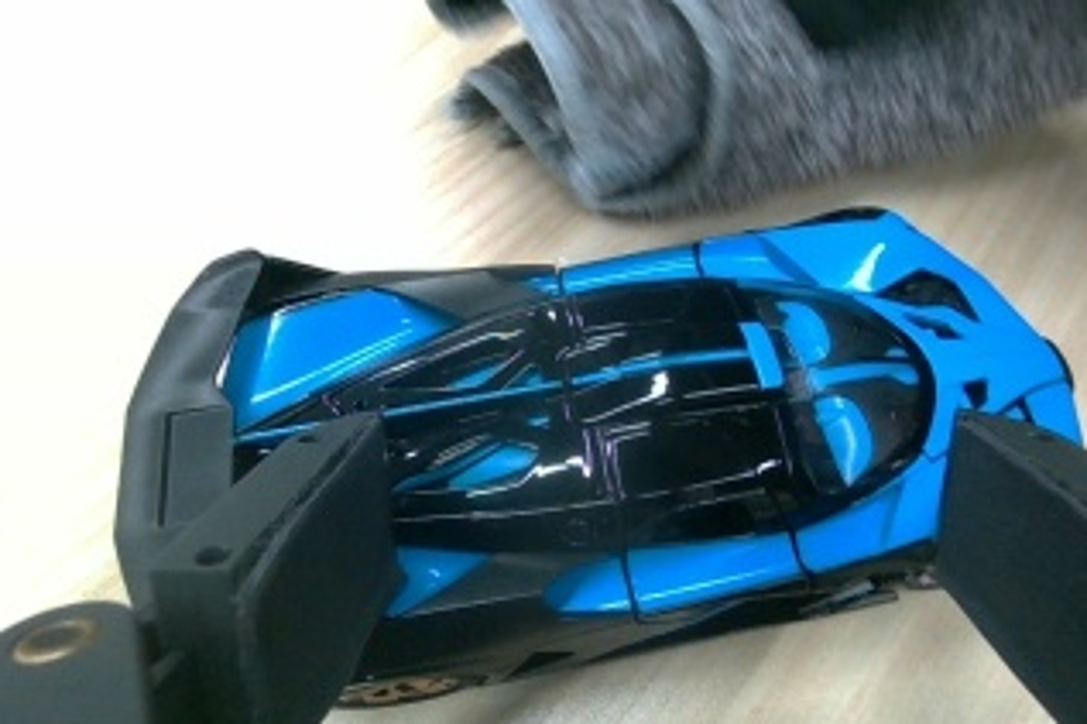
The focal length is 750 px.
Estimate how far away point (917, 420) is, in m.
0.117
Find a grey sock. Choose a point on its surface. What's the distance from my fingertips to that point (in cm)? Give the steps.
Where the fingertips would meet: at (657, 458), depth ≈ 11.4 cm
Grey sock: at (670, 97), depth ≈ 14.4 cm
Ahead = object depth − fingertip depth = 14.4 − 11.4 = 3.0 cm
Right of the fingertips ≈ 0.5 cm
Down from the fingertips ≈ -6.8 cm
Straight-line distance = √(ahead² + right² + down²) = √(3.0² + 0.5² + (-6.8)²) = 7.4 cm
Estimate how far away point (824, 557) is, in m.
0.105
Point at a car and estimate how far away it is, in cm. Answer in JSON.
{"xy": [670, 413], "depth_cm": 10.4}
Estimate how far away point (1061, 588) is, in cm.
7.1
